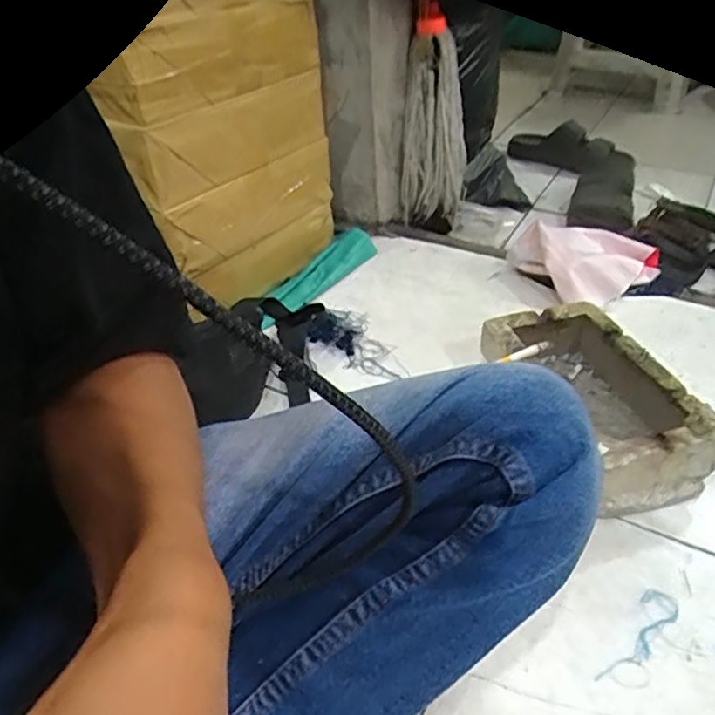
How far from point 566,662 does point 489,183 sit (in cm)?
89.6

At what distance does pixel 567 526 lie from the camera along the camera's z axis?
312 mm

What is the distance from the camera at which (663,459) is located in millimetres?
499

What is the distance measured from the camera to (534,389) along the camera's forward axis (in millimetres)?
318

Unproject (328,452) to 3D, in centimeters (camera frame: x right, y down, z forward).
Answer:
(-1.6, 5.1, 33.5)

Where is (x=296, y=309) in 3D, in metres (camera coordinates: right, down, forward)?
(-0.076, -0.060, 0.783)

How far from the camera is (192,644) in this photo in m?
0.180

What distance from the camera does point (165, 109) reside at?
60.2 cm

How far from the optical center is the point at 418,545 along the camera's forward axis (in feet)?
0.996

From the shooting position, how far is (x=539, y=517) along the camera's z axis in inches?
11.87

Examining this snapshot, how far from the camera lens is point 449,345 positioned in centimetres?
73.5

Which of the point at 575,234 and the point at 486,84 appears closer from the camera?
the point at 575,234

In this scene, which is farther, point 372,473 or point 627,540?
point 627,540

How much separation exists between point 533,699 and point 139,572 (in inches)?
13.78

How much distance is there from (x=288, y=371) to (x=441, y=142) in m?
0.469

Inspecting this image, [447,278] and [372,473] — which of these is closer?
[372,473]

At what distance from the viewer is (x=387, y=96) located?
2.902 feet

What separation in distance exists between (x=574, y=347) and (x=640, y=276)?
0.890ft

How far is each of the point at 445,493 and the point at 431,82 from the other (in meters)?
0.750

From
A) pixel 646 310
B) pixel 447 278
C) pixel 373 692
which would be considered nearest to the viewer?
pixel 373 692

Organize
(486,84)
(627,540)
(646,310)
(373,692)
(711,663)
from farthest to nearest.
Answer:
(486,84)
(646,310)
(627,540)
(711,663)
(373,692)

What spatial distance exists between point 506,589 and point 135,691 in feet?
0.641

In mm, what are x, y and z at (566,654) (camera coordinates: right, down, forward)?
(153, 217, 454)
